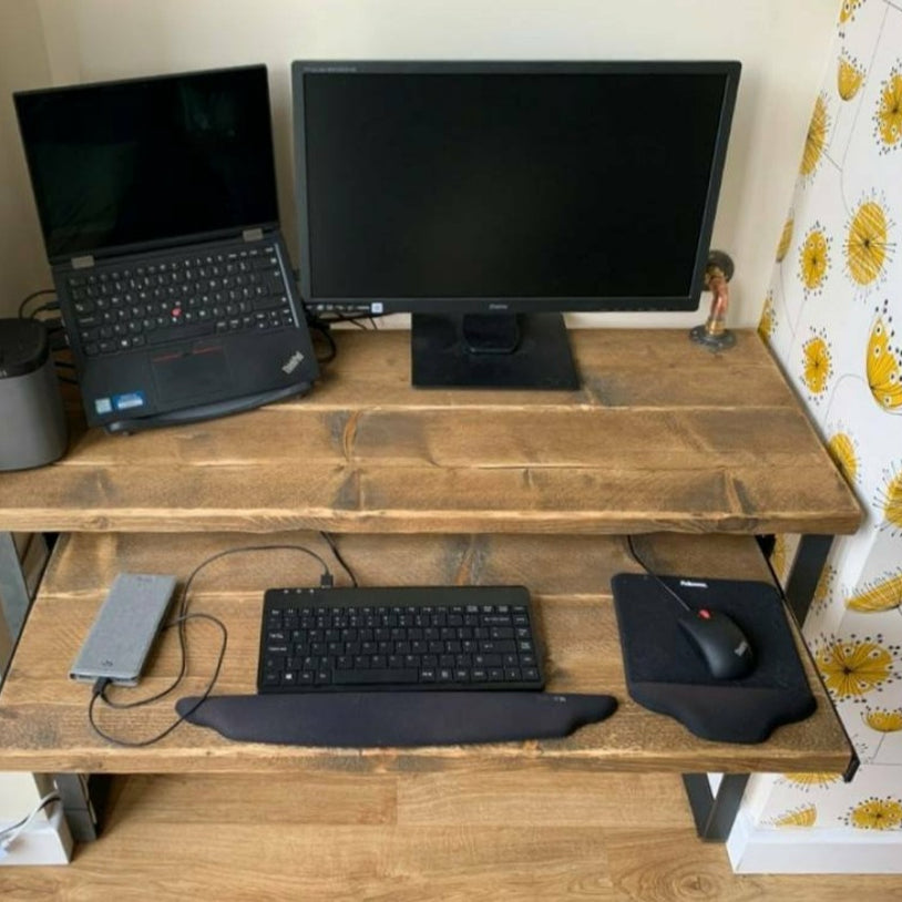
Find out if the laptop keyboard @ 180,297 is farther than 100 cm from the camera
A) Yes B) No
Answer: A) Yes
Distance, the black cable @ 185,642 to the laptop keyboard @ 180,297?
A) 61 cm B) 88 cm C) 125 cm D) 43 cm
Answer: D) 43 cm
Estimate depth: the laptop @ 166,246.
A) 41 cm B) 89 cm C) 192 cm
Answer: C) 192 cm
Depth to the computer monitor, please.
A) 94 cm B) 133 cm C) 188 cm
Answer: C) 188 cm
